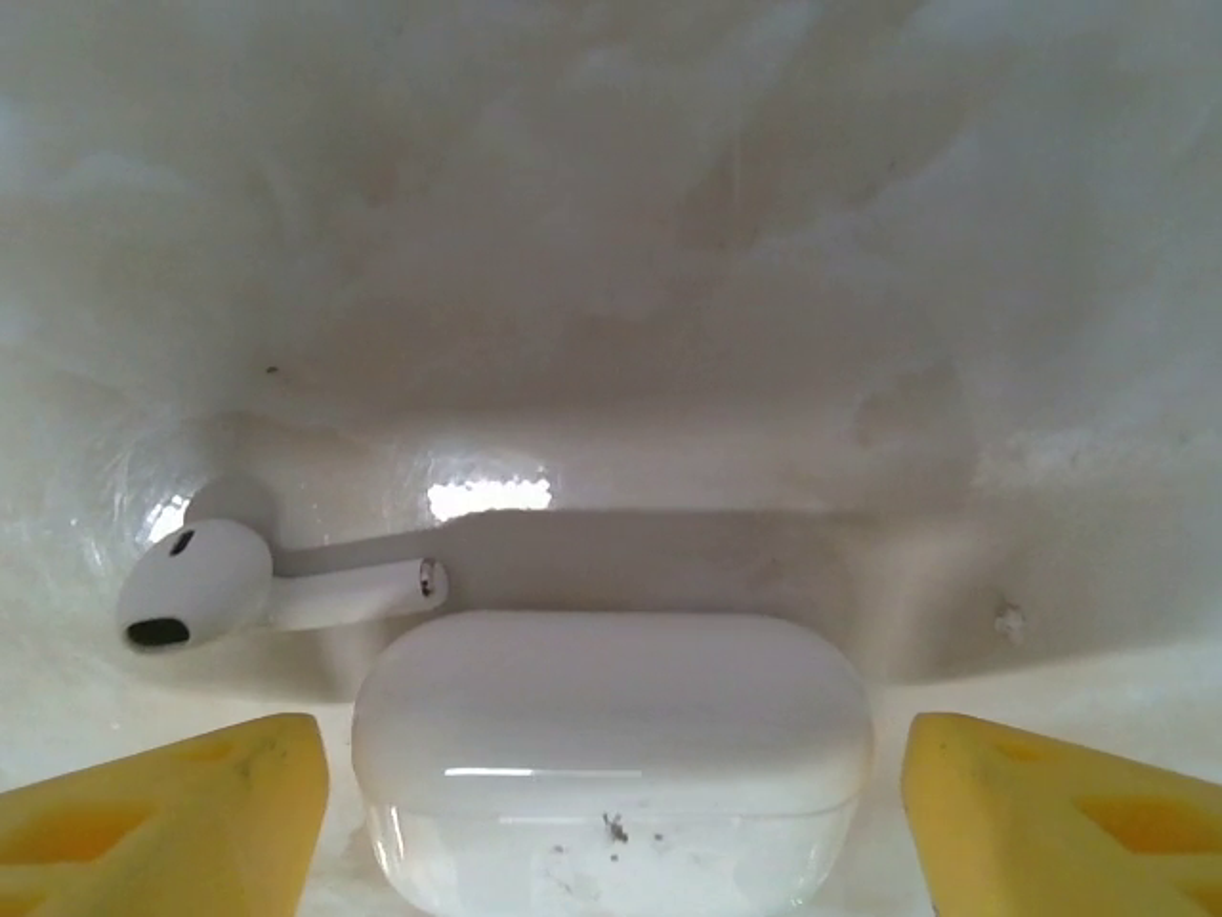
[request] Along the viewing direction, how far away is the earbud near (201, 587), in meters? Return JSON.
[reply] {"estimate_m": 0.077}
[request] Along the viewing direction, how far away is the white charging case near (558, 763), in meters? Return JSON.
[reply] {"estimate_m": 0.077}
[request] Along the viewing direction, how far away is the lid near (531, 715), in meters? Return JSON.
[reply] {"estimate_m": 0.078}
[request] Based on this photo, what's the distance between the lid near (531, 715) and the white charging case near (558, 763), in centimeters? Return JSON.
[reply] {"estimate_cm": 0.6}
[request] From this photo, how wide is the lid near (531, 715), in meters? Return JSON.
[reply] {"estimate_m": 0.021}
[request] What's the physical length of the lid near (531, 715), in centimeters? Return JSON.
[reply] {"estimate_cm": 5.6}
